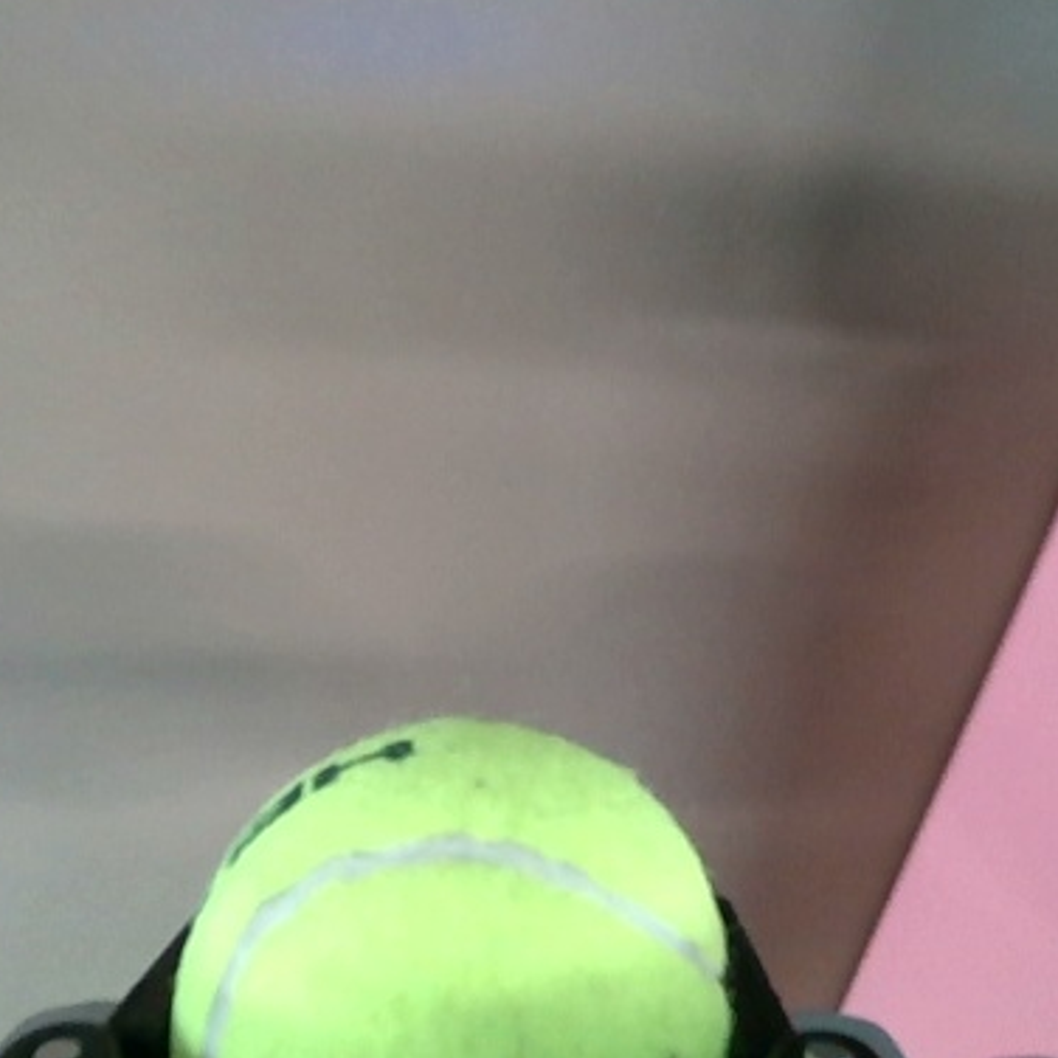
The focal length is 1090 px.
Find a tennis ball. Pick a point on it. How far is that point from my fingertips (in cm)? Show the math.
Where the fingertips would meet: at (478, 944), depth ≈ 16.4 cm
Tennis ball: at (451, 1008), depth ≈ 10.4 cm
Forward = object depth − fingertip depth = 10.4 − 16.4 = -6.0 cm
Right of the fingertips ≈ 0.1 cm
Down from the fingertips ≈ -1.5 cm
Total distance = √(forward² + right² + down²) = √((-6.0)² + 0.1² + (-1.5)²) = 6.2 cm
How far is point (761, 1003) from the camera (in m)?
0.124
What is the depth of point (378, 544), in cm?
19.2
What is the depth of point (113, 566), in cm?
18.5
